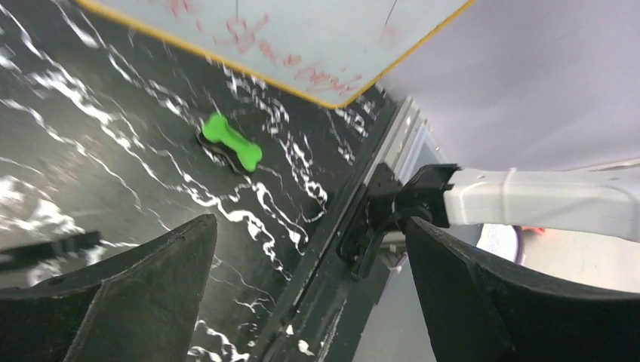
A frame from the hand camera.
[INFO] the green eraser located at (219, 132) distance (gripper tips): 9.9in.
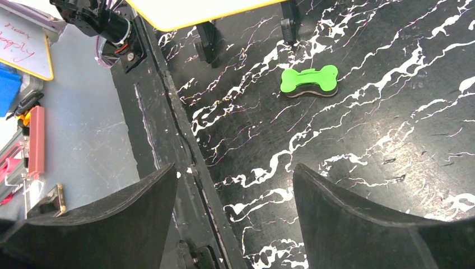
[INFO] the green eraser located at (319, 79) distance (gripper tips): 8.5in.
